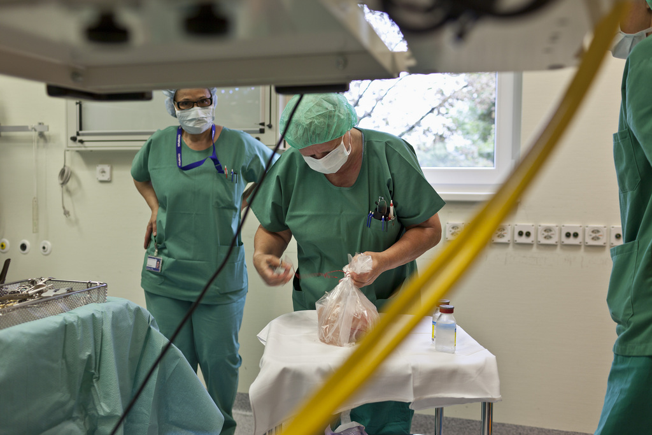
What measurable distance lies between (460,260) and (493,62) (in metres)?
0.32

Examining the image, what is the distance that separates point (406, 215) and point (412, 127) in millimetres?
1263

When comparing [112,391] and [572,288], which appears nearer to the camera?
[112,391]

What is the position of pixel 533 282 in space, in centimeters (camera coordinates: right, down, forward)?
(109, 34, 252)

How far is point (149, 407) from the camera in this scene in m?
1.65

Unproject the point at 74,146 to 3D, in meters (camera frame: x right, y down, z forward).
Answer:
(-1.61, -0.45, 3.07)

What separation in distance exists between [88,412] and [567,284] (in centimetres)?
224

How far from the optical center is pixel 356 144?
67.0 inches

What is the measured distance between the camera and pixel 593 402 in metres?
2.49

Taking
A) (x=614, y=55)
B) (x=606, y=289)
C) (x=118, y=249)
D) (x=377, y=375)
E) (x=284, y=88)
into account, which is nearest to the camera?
(x=284, y=88)

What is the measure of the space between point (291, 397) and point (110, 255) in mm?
2347

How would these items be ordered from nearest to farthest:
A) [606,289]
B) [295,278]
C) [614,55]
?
[614,55] < [295,278] < [606,289]

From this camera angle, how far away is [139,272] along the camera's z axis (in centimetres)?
311

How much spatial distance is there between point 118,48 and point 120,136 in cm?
261

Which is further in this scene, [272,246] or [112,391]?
[272,246]

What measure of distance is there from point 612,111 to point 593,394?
1452 mm

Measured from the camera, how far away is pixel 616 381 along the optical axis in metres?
1.13

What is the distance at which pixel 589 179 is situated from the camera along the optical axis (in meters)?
2.45

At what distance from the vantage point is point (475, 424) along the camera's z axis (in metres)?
2.63

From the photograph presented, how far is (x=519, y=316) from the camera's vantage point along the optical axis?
2.55 m

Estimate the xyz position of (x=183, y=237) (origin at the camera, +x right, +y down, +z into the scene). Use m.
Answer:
(-0.69, 0.10, 2.33)

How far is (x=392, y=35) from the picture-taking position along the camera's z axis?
718mm

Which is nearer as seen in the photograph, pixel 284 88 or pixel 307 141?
pixel 284 88
